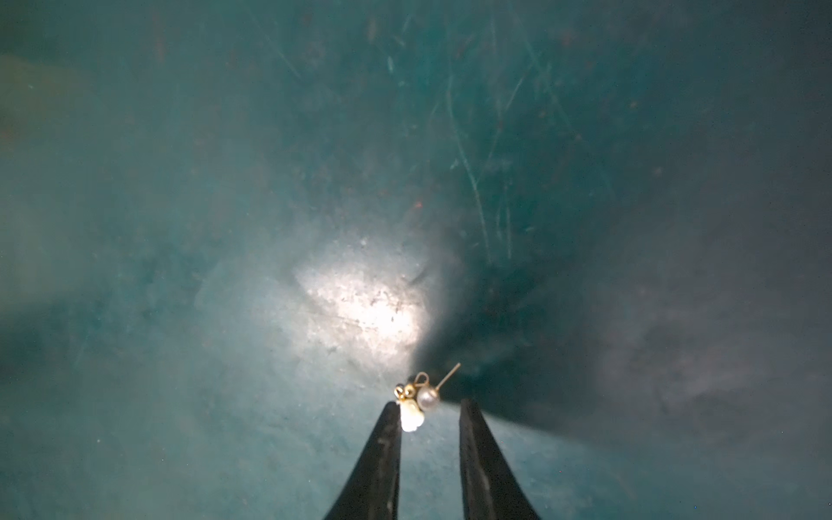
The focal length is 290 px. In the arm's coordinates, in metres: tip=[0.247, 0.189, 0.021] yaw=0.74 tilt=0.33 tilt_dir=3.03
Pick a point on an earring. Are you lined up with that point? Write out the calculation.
Earring: pixel (417, 396)
Where the gripper would land: (438, 399)
Error right in the image ≈ -0.007 m
Error up in the image ≈ 0.001 m
Image right, in the arm's axes = (cos(yaw), sin(yaw)) = (cos(0.74), sin(0.74)) = (0.738, 0.674)
Image up, in the arm's axes = (-sin(yaw), cos(yaw)) = (-0.674, 0.738)
Move = error right × image right + error up × image up = -0.007 × (0.738, 0.674) + 0.001 × (-0.674, 0.738) = (-0.006, -0.004) m
New position = tip + move = (0.247, 0.189) + (-0.006, -0.004) = (0.241, 0.185) m
Length of the move = √((-0.006)² + (-0.004)²) = 0.007 m
Lined up (within 0.02 m)? 0.007 < 0.02, so yes
